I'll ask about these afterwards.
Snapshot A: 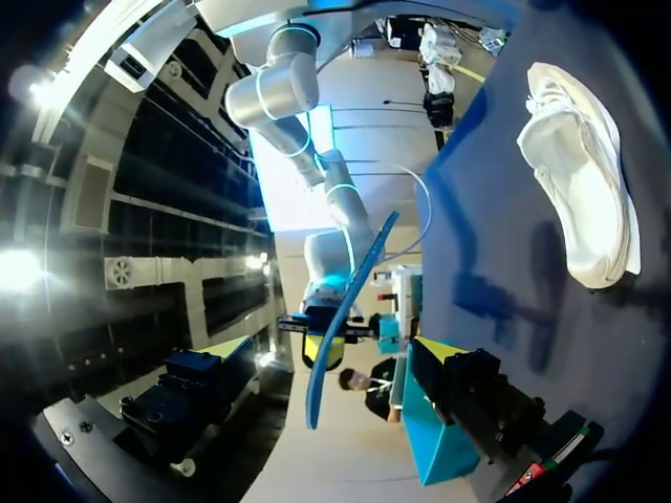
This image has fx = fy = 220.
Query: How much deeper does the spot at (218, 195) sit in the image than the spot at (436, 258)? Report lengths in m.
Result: 3.83 meters
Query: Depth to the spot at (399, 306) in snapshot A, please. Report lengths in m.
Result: 1.78 meters
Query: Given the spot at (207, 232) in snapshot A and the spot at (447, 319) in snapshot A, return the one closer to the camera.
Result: The spot at (447, 319) in snapshot A
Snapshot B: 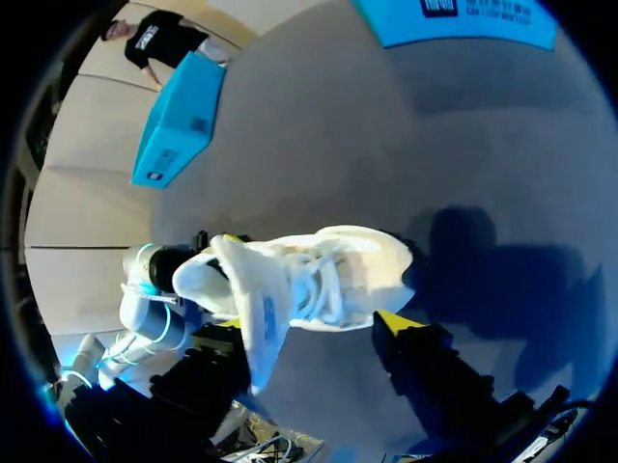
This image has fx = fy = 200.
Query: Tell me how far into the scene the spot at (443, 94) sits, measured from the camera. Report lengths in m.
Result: 0.16 meters
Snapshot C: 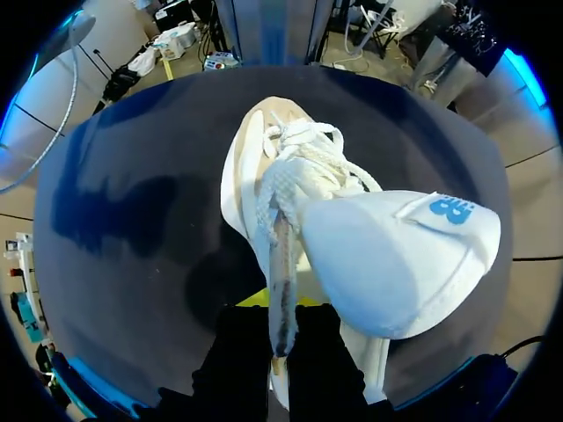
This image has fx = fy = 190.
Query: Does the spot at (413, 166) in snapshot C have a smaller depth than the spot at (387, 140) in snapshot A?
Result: Yes
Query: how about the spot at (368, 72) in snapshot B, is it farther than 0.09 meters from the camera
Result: Yes
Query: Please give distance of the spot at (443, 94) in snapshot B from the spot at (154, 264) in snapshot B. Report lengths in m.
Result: 0.44 meters
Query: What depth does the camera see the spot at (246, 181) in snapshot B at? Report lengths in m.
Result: 0.31 meters
